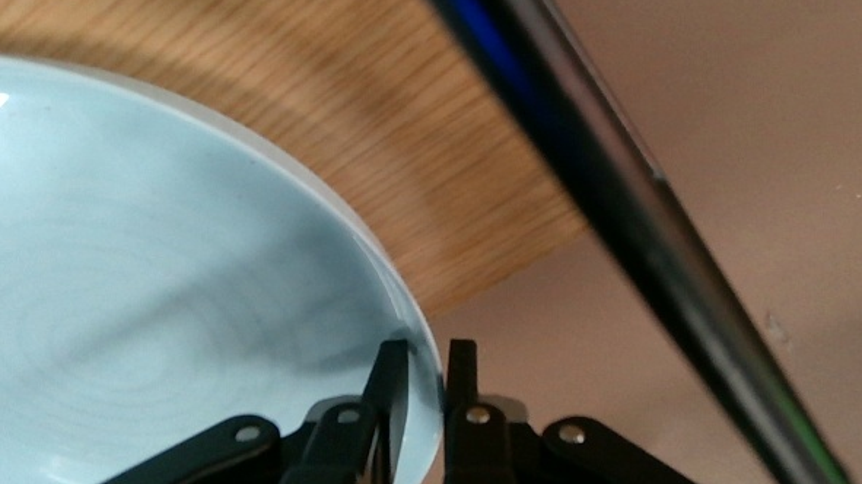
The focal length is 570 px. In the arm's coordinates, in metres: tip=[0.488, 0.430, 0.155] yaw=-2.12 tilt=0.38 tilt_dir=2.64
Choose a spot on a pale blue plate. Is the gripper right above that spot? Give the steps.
Pale blue plate: at (177, 301)
Spot straight below the gripper: (433, 376)
Gap right in the picture: about -0.069 m
Gap up in the picture: about 0.028 m
Picture right, in the arm's axes = (cos(yaw), sin(yaw)) = (cos(-2.12), sin(-2.12)) = (-0.522, -0.853)
Picture up, in the arm's axes = (-sin(yaw), cos(yaw)) = (0.853, -0.522)
Move = gap right * picture right + gap up * picture up = -0.069 * (-0.522, -0.853) + 0.028 * (0.853, -0.522) = (0.060, 0.044) m
Target = tip + move = (0.488, 0.430) + (0.060, 0.044) = (0.548, 0.474) m
Distance to move = sqrt(0.060^2 + 0.044^2) = 0.074 m
Lined up (within 0.02 m)? 0.074 >= 0.02, so no
